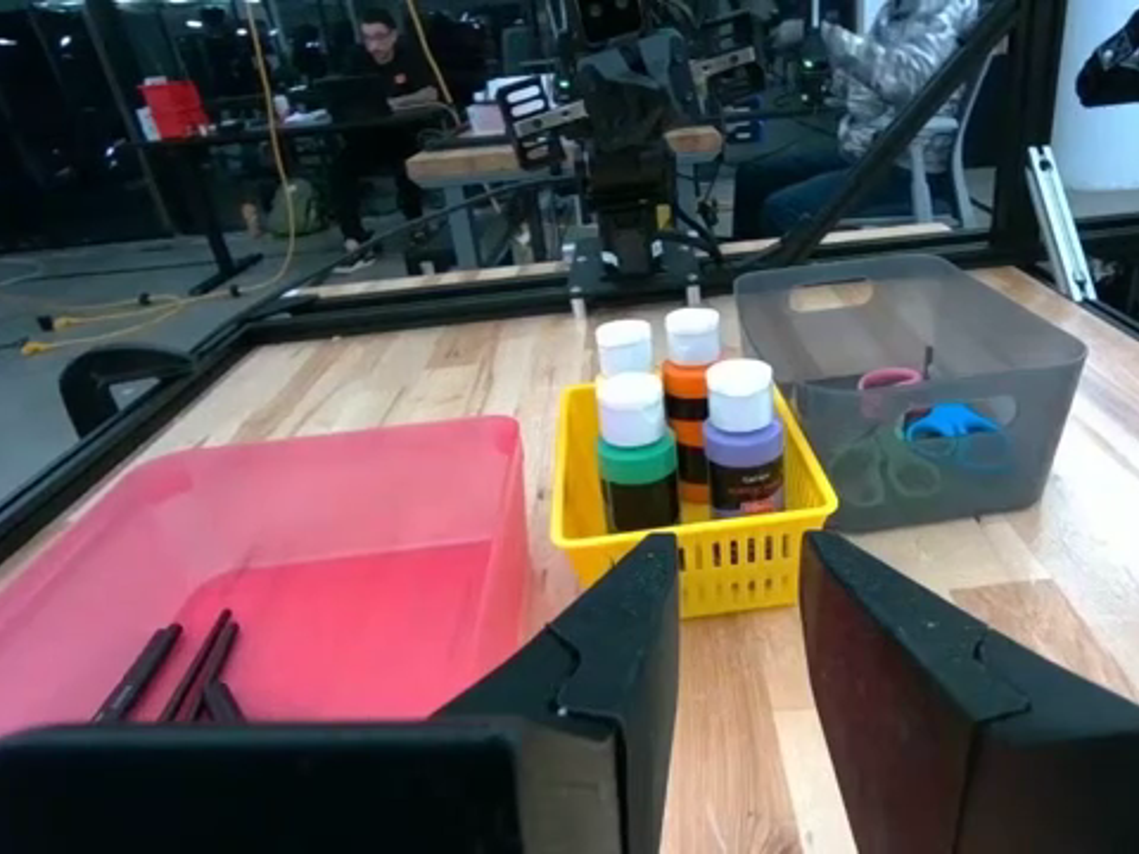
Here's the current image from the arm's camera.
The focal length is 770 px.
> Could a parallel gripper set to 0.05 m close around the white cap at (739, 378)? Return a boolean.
true
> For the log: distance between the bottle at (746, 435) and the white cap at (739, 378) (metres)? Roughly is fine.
0.02 m
